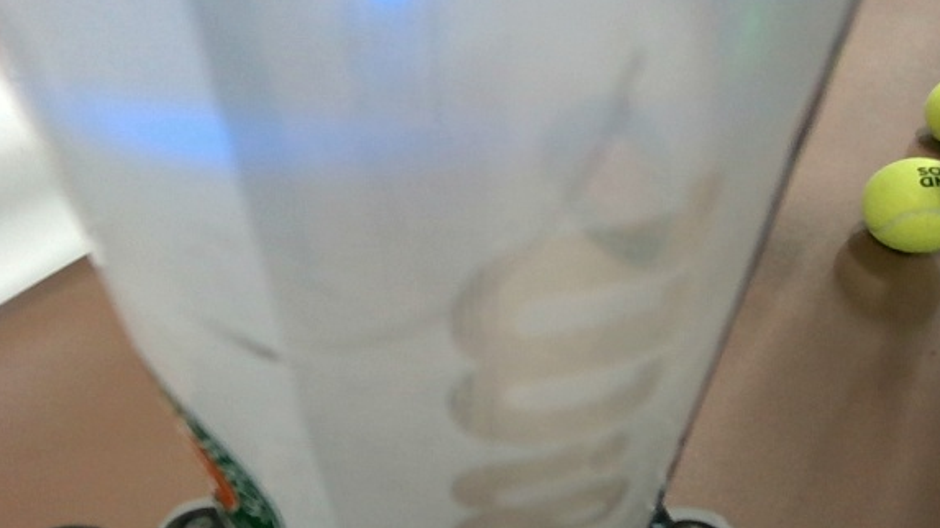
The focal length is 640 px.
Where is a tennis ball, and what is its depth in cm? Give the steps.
Location: (916, 205)
Opposite edges: (918, 158), (918, 251)
Span in the image = 251 - 158 = 93 px
True span ≈ 6.7 cm
Depth = focal length · true span / span in the image = 640 · 6.7 / 93 = 46.1 cm
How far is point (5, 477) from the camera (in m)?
0.326
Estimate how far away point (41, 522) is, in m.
0.309
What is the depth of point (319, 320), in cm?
7.6
